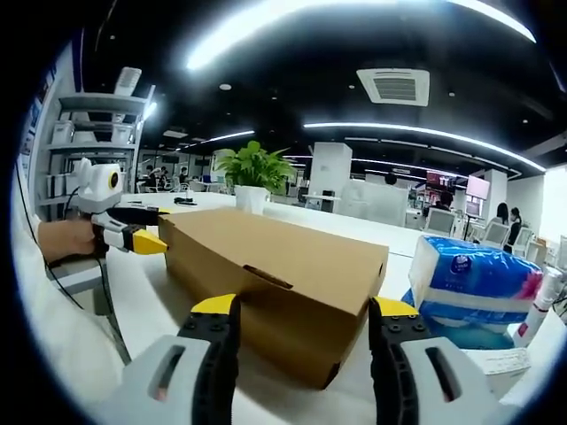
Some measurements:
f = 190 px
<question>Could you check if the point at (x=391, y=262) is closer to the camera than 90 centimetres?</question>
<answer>yes</answer>
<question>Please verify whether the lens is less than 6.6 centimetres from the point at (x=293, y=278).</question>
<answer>no</answer>
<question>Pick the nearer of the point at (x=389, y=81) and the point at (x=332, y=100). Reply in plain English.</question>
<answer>The point at (x=389, y=81) and the point at (x=332, y=100) differ in depth, and the closer of them is the point at (x=389, y=81).</answer>
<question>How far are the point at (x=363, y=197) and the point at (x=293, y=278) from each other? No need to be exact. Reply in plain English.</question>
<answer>distance from the point at (x=363, y=197) to the point at (x=293, y=278) is roughly 118 centimetres</answer>
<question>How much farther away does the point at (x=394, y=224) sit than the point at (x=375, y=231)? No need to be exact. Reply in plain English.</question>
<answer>Subtracting the depth of the point at (x=375, y=231) from that of the point at (x=394, y=224) gives 29 centimetres.</answer>
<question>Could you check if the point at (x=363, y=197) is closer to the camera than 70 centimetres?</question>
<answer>no</answer>
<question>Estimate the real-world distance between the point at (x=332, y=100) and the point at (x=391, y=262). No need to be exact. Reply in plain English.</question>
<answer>From the point at (x=332, y=100) to the point at (x=391, y=262) it is 331 centimetres.</answer>
